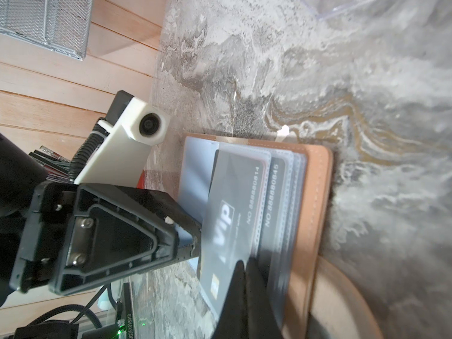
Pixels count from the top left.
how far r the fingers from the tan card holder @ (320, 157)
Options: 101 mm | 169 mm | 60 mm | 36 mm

60 mm

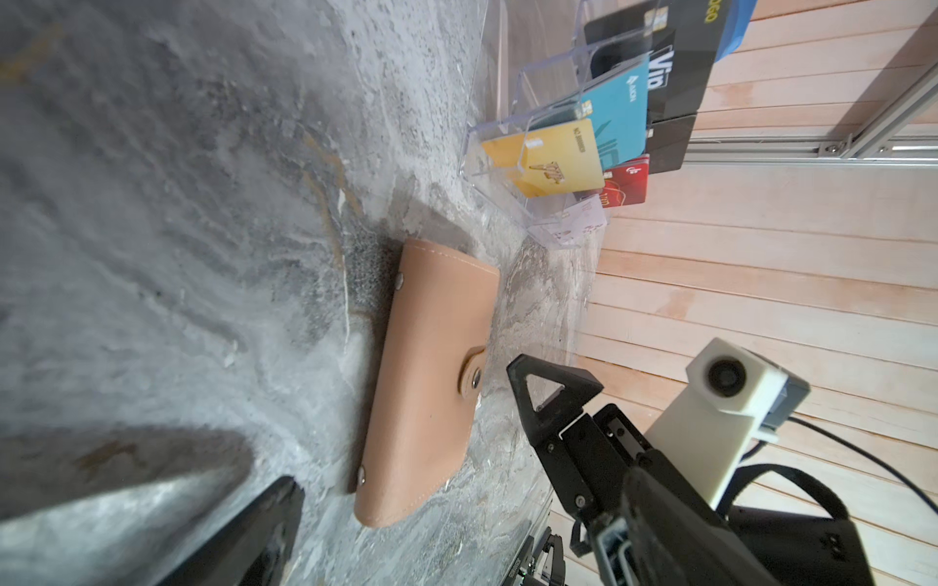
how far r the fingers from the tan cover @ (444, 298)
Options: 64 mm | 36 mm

64 mm

